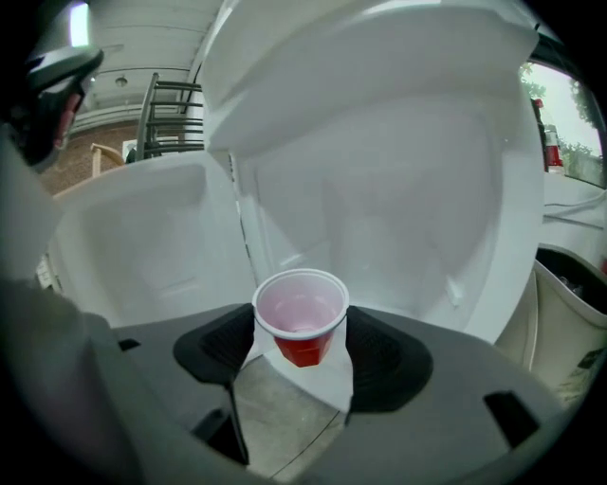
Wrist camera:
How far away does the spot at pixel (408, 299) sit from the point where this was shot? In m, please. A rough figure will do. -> 0.24 m from the camera.
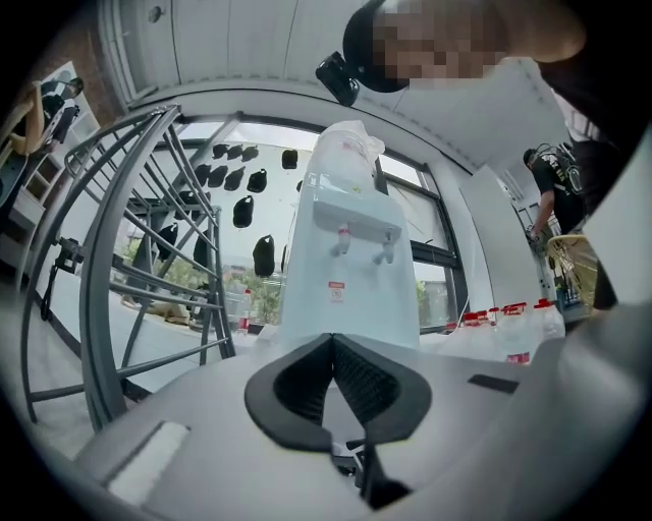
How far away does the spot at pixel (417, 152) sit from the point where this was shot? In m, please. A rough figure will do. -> 1.65 m from the camera.
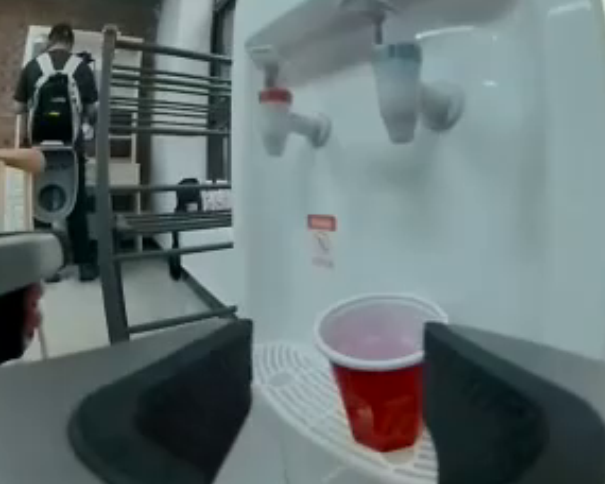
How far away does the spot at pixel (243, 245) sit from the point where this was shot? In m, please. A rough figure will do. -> 0.30 m from the camera.
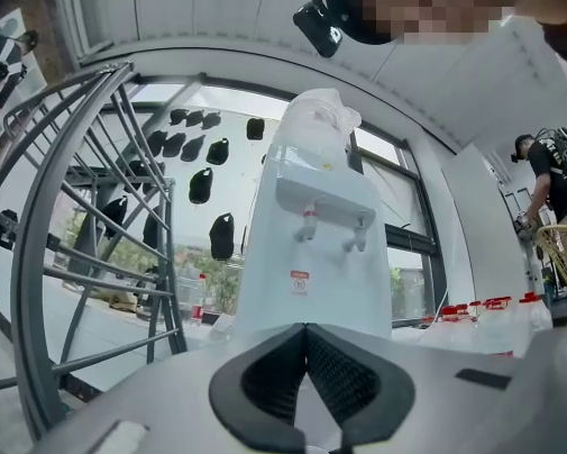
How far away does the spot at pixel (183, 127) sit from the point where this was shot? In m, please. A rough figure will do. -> 1.14 m from the camera.
